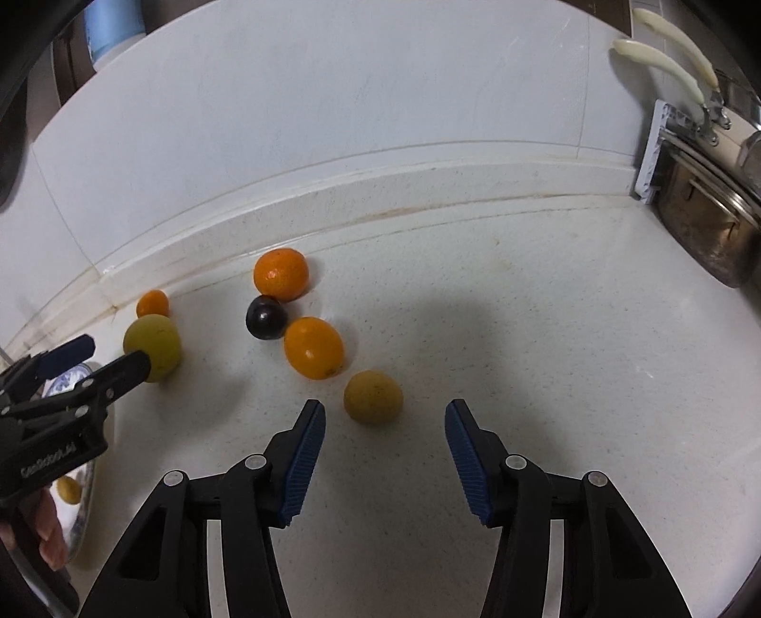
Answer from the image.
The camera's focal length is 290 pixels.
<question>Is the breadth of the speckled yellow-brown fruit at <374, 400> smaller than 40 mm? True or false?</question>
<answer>True</answer>
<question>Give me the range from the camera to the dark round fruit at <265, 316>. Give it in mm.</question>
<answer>171 mm</answer>
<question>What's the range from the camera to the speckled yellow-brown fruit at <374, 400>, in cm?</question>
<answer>13.3 cm</answer>
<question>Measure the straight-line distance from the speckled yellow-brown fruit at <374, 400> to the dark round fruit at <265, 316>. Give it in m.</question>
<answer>0.088 m</answer>
